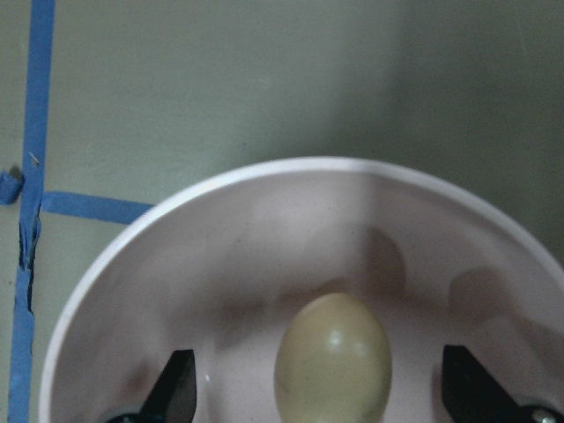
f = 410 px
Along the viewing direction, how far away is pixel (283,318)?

Roughly 0.169 m.

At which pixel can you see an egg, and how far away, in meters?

(332,359), 0.140 m

